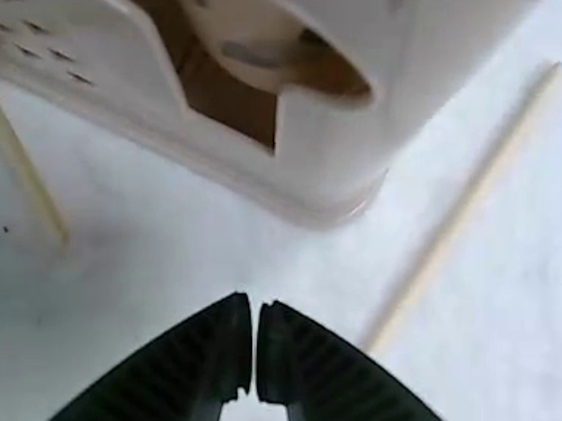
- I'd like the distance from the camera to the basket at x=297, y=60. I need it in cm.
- 10.5 centimetres.
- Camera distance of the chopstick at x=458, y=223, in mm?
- 205 millimetres.
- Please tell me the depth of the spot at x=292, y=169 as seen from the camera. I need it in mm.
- 154 millimetres.
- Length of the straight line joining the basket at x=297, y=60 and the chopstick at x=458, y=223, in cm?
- 11.6 centimetres.
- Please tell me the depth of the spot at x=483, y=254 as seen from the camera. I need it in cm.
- 20.3 centimetres.
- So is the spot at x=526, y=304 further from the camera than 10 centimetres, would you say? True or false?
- True.
